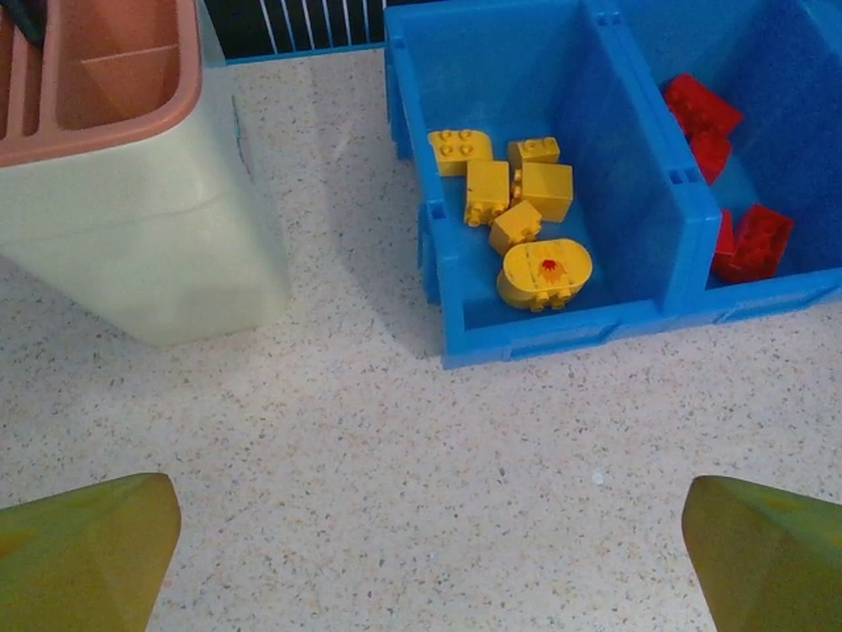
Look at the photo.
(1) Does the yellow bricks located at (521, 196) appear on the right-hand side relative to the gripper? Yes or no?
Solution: yes
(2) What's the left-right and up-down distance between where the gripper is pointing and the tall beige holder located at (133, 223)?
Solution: Move 137 mm to the left and 4 mm up.
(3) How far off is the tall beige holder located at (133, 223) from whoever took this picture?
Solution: Somewhere near 235 mm.
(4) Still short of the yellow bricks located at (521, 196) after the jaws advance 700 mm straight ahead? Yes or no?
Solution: no
